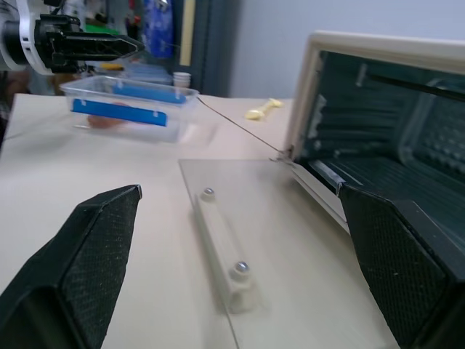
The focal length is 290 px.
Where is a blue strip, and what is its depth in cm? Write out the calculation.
Location: (81, 105)
Opposite edges: (73, 104), (166, 119)
Apparent size = √((166 - 73)² + (119 - 104)²) = 94 px
Real size ≈ 13.5 cm
Distance = focal length × real size / apparent size = 290 × 13.5 / 94 = 41.6 cm
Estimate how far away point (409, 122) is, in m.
0.40
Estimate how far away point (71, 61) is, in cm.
32.9
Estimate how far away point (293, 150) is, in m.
0.36
